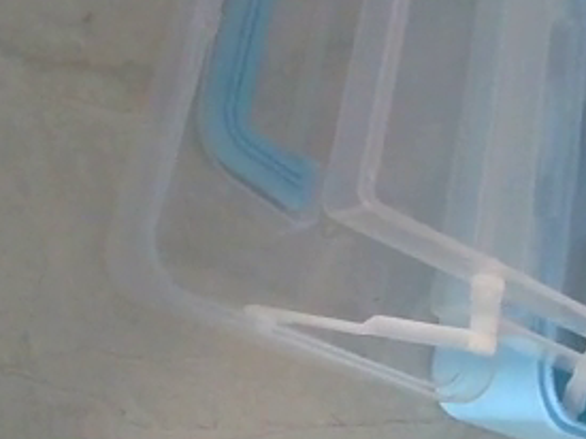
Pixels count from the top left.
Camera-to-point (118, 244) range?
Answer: Point (118, 244) has a depth from the camera of 30 cm.
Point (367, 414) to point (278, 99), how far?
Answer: Going straight from point (367, 414) to point (278, 99) covers 14 cm.
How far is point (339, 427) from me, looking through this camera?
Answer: Along the camera's viewing axis, point (339, 427) is 34 cm out.
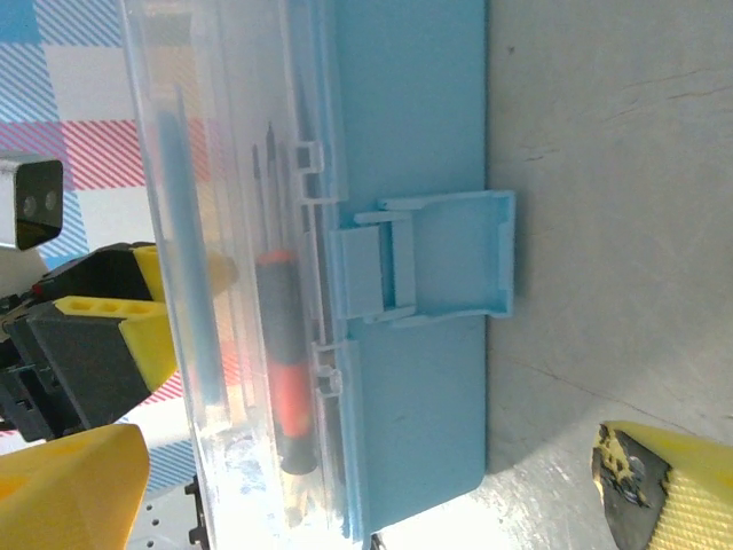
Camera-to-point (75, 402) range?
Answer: Point (75, 402) has a depth from the camera of 19 cm.
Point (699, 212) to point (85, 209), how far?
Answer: Going straight from point (699, 212) to point (85, 209) covers 68 cm.
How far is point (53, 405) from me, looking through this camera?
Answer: Along the camera's viewing axis, point (53, 405) is 20 cm out.
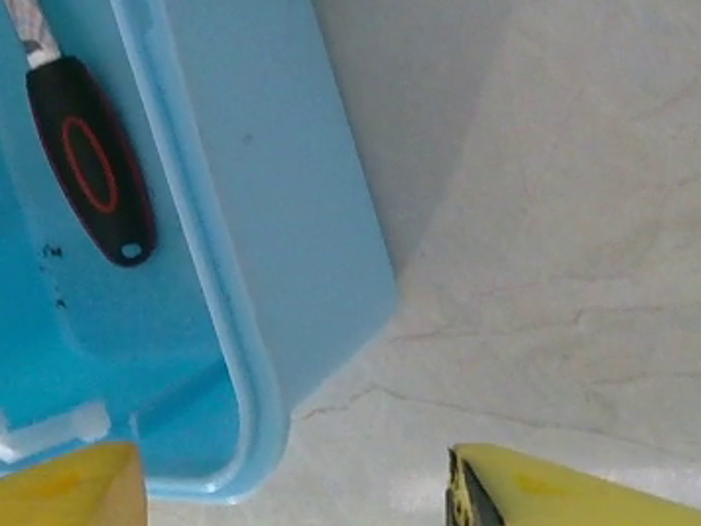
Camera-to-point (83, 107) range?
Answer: Point (83, 107) has a depth from the camera of 22 cm.
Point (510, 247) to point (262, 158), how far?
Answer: Going straight from point (510, 247) to point (262, 158) covers 7 cm.
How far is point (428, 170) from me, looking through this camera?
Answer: Along the camera's viewing axis, point (428, 170) is 19 cm out.
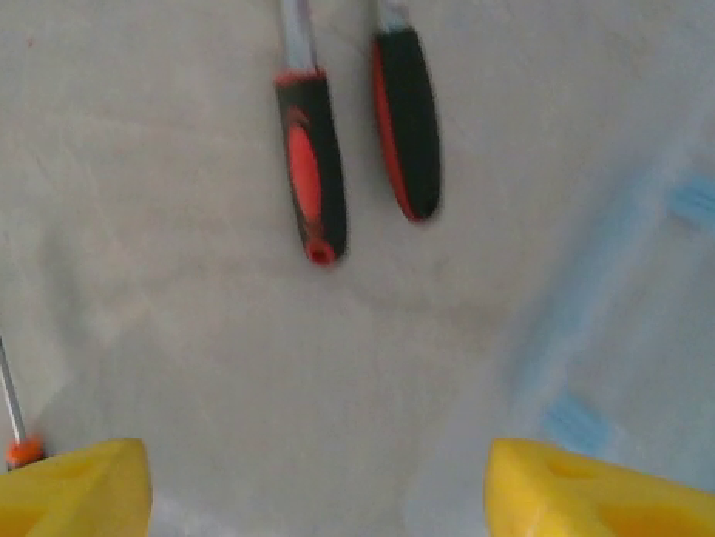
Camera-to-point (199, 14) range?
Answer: Point (199, 14) has a depth from the camera of 19 cm.
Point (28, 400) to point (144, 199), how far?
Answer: Going straight from point (28, 400) to point (144, 199) covers 8 cm.
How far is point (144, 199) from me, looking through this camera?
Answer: Along the camera's viewing axis, point (144, 199) is 20 cm out.
